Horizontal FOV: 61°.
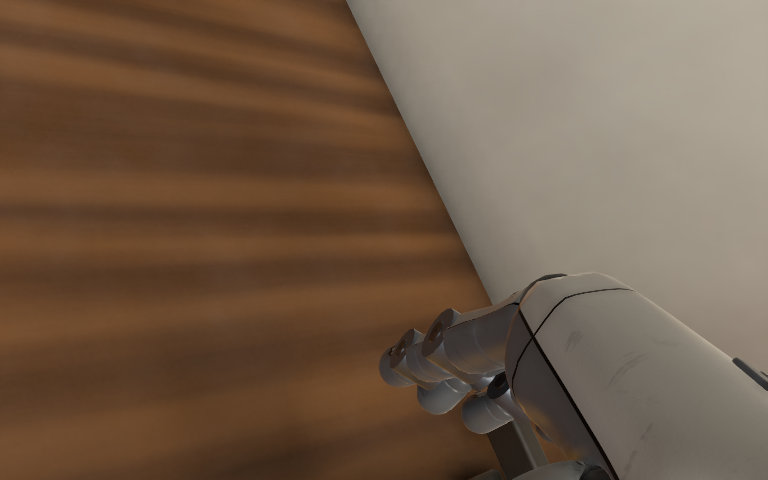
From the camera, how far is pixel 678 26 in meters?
0.28

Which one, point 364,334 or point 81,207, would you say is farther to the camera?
point 364,334

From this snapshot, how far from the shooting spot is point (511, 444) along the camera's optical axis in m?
0.28

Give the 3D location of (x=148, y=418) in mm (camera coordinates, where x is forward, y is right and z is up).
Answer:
(225, -81, -61)

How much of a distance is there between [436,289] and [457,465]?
0.302 ft

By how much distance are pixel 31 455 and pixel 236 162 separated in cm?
15.7

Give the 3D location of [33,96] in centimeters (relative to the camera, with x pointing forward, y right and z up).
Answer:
(26.7, -14.3, 5.9)

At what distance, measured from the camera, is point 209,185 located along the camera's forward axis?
295 millimetres

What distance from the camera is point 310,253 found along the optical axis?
0.31 m

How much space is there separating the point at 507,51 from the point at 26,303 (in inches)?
10.16

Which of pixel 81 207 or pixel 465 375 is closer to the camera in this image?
pixel 465 375

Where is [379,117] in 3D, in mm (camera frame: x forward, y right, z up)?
(399, -3, 75)

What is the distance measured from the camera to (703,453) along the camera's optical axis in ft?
0.26

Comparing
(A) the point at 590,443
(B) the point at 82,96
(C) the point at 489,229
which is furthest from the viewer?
(C) the point at 489,229

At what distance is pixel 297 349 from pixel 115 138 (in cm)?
11.9

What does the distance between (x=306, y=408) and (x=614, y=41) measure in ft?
0.71

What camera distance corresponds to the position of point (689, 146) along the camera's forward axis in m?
0.28

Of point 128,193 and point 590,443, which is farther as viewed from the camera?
point 128,193

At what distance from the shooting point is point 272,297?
281 millimetres

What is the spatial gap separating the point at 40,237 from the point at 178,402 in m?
0.08

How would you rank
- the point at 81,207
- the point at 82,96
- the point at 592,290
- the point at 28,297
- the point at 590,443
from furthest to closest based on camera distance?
the point at 82,96, the point at 81,207, the point at 28,297, the point at 592,290, the point at 590,443

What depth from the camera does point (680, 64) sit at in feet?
0.93

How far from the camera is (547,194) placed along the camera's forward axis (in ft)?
1.10
